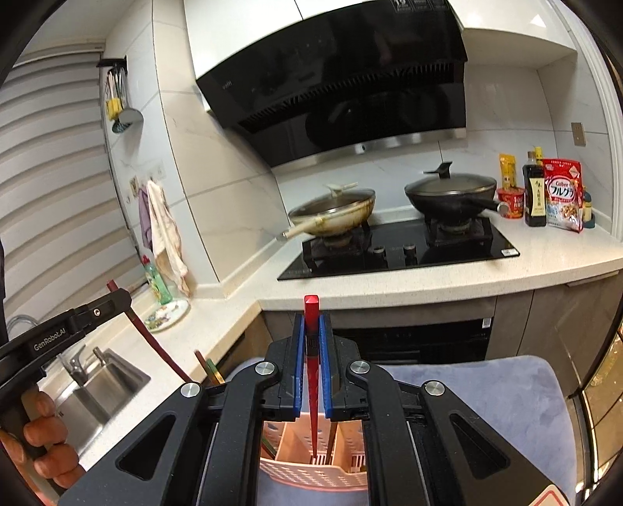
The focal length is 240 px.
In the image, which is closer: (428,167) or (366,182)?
(428,167)

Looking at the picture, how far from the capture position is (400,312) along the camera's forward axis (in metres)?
0.58

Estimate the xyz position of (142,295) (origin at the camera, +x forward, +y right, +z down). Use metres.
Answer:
(0.875, -0.762, 0.150)

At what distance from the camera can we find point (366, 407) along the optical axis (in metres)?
0.06

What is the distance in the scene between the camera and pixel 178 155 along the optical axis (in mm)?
630

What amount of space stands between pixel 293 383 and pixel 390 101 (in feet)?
3.08

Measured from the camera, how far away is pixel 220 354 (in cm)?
55.4

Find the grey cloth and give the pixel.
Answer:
[506,397]

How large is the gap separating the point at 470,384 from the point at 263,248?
89.7 cm

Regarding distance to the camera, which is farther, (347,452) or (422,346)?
(422,346)

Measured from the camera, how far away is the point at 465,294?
48.7 cm

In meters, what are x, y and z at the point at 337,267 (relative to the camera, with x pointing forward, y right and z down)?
(0.750, 0.075, 0.019)

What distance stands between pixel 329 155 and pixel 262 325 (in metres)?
0.74

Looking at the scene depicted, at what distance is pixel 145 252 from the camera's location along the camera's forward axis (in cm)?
84.8

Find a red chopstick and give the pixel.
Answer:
(312, 374)

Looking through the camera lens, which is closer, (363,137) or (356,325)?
(356,325)

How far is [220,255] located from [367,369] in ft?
2.59

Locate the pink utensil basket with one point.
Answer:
(308,473)

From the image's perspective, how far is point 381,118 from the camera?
2.559ft

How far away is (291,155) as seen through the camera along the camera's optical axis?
99.6 centimetres
